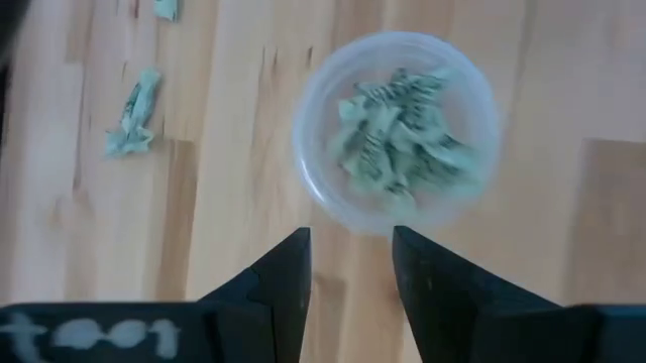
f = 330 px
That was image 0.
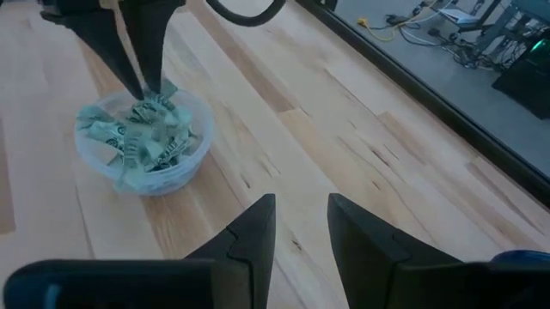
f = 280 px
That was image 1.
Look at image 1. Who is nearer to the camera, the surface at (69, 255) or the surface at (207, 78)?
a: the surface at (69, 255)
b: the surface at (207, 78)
a
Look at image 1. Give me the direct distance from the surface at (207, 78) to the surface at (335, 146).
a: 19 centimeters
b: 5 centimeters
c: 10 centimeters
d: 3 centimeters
a
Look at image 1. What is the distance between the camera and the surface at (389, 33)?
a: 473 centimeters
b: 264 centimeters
b
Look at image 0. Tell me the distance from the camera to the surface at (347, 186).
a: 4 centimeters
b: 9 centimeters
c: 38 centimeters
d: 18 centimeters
d
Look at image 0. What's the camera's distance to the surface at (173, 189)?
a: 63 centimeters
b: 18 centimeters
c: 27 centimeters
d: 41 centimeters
c
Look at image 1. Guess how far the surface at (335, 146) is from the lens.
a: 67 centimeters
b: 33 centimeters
b
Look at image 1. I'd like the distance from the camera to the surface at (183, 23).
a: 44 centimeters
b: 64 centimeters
a
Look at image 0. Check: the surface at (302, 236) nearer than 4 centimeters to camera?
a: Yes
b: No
b
